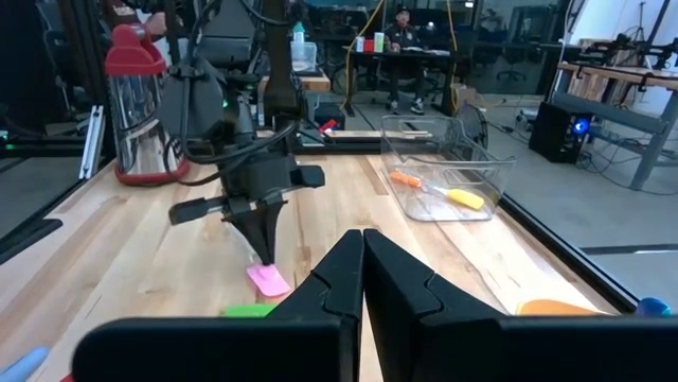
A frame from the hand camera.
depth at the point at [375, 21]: 360.0cm
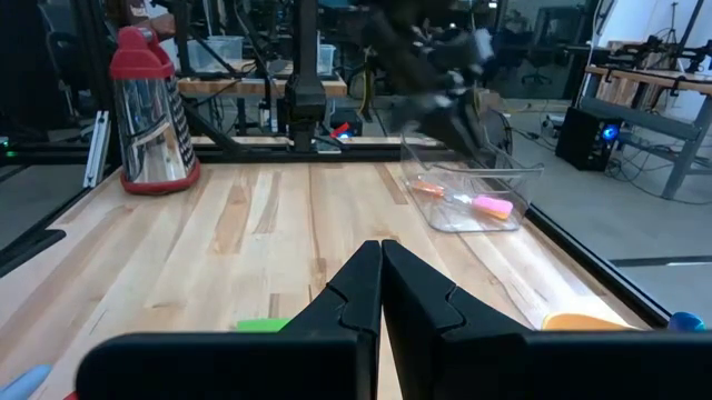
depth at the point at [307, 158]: 77.0cm
